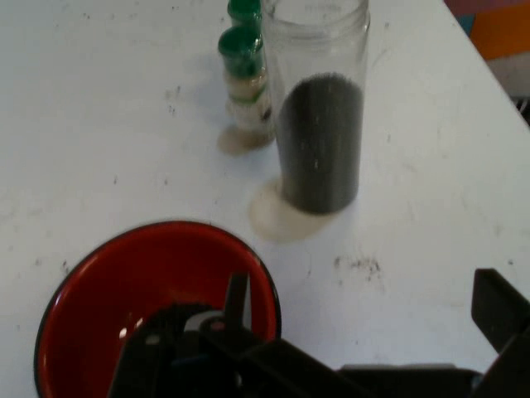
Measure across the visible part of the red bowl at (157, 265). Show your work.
True size ≈ 15.2 cm
Opposite edges: (37, 341), (263, 263)
Size in pixels = √((263 − 37)² + (341 − 263)²) = 239 px
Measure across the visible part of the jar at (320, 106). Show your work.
True size ≈ 5.9 cm
Opposite edges: (272, 106), (363, 106)
Size in pixels = 363 − 272 = 91 px
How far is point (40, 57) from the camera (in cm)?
58.3
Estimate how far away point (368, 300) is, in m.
0.368
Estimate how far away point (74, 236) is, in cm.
43.5
